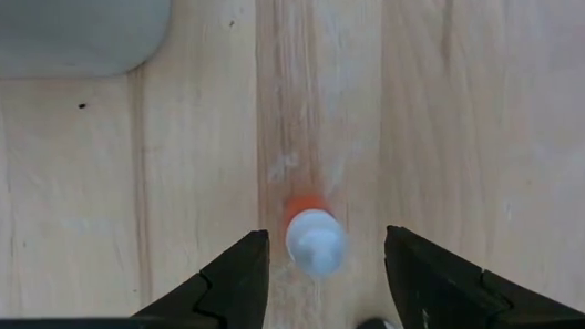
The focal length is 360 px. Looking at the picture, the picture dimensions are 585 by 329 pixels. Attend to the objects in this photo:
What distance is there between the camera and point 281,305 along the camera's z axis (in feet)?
0.481

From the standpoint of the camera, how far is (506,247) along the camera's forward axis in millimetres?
148

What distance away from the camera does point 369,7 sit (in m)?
0.137

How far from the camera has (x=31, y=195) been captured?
13.7 cm

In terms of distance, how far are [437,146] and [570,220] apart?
6.6 centimetres

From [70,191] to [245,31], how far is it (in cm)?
9.1

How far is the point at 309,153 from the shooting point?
141 millimetres

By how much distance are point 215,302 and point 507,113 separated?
136 mm

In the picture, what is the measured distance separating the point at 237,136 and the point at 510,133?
10.9 centimetres

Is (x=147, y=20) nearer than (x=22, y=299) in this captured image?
Yes

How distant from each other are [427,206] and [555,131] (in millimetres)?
60

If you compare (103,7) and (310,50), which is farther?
(310,50)

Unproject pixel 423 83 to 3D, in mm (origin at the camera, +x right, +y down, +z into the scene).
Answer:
(51, -31, 141)

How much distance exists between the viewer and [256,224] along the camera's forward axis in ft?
0.469

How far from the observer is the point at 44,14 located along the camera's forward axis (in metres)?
0.073

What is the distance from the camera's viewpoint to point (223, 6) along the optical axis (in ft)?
0.443

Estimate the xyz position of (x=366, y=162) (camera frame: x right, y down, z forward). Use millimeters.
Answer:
(29, -1, 143)

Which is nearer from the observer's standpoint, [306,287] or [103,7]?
[103,7]

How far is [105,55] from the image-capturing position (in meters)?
0.109

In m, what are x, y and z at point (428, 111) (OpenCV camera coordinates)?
(0.053, -0.021, 0.142)

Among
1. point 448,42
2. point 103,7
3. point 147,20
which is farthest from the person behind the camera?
point 448,42

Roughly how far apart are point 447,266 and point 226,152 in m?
0.091

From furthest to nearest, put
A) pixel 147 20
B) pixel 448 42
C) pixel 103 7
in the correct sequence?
pixel 448 42 → pixel 147 20 → pixel 103 7
